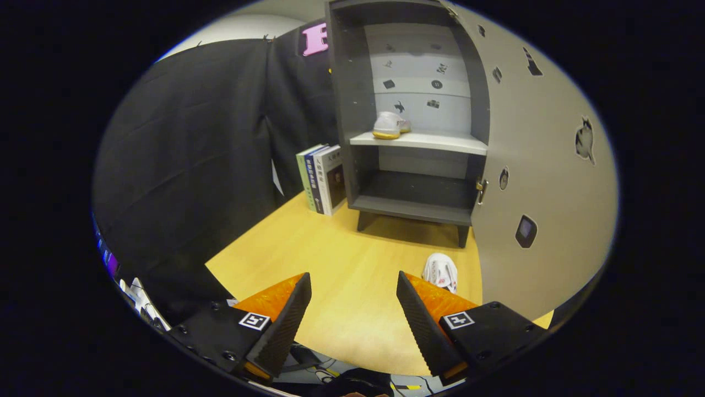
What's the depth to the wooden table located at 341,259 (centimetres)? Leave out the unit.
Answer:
46.8
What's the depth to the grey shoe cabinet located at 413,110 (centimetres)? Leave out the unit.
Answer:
52.1
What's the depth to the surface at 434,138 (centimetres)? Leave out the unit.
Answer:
39.2
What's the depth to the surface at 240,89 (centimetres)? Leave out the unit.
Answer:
57.5
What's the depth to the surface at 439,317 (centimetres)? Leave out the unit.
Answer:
7.2
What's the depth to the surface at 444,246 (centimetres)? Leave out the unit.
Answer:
46.7
